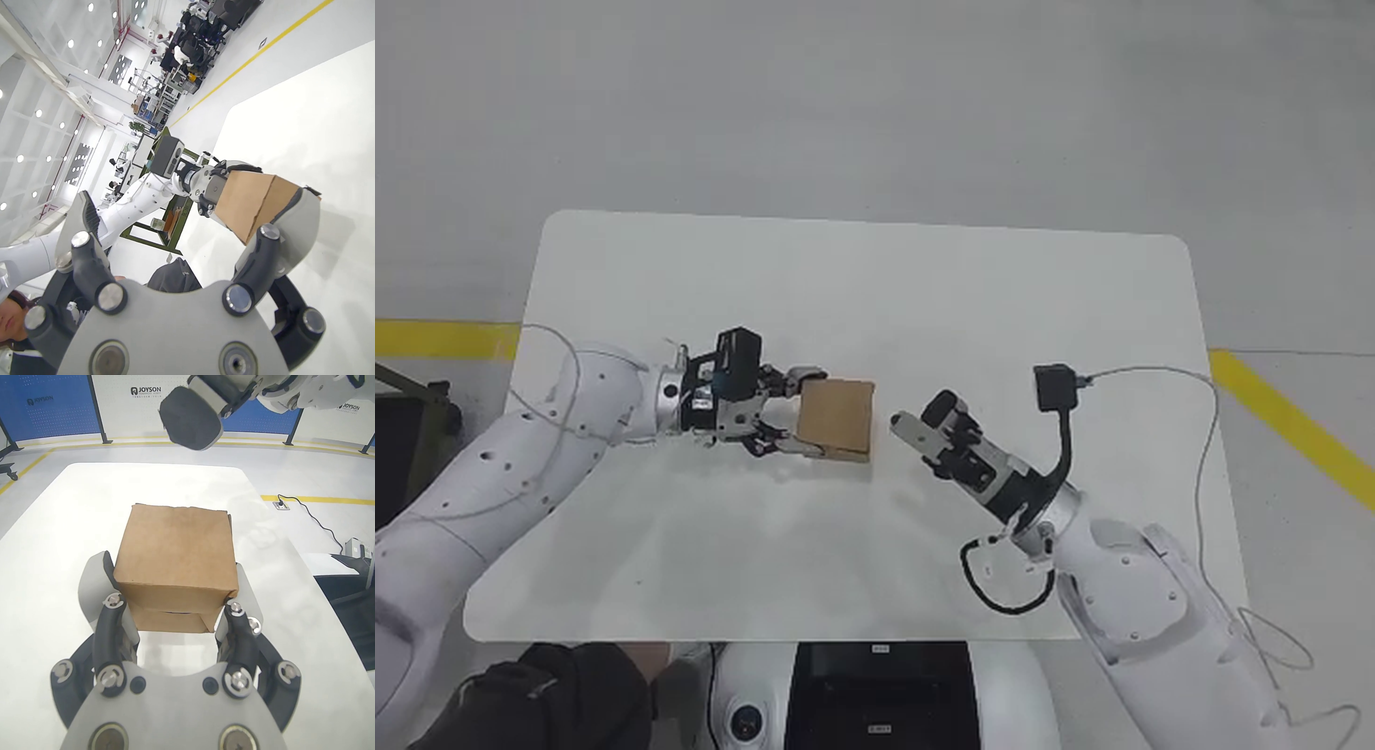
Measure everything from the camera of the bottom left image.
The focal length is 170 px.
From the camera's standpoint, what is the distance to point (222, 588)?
9.6 cm

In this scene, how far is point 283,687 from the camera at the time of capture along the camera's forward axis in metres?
0.065

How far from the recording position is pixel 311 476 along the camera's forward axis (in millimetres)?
2067

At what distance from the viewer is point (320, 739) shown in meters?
0.159

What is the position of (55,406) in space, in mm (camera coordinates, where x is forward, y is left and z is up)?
(2113, 1869, 2220)

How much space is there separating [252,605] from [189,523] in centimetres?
7.0

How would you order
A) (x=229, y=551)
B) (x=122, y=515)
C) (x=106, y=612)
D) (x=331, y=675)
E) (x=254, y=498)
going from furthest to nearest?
(x=254, y=498) > (x=122, y=515) > (x=331, y=675) > (x=229, y=551) > (x=106, y=612)

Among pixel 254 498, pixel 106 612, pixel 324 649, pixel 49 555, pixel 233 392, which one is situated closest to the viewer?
pixel 106 612

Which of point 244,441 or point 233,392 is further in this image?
point 244,441

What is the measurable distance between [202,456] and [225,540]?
2.606m

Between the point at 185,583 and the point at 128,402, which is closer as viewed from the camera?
the point at 185,583

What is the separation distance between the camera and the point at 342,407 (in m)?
2.415

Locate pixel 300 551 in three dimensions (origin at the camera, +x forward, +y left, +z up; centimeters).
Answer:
(122.4, -79.3, 7.9)

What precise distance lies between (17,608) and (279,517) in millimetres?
1678

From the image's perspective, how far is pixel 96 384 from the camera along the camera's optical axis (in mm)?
2015

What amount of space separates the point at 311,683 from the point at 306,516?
1.675 m

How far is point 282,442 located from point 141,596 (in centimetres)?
375.8

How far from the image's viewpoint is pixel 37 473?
72.62 inches

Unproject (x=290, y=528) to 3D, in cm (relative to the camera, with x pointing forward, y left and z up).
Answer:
(139.1, -82.0, 27.6)

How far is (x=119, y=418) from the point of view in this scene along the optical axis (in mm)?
2359

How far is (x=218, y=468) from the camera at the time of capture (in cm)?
59.0

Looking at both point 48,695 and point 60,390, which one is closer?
point 48,695

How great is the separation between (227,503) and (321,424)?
11.968 ft
